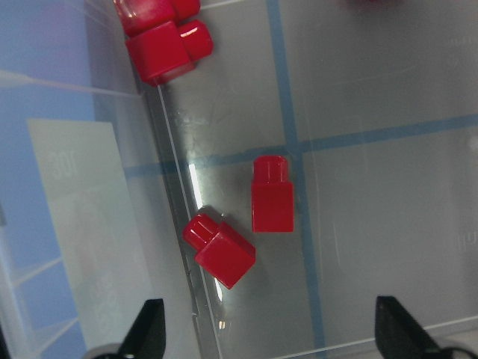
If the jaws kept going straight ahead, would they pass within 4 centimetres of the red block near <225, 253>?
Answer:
Yep.
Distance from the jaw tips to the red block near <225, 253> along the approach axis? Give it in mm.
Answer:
100
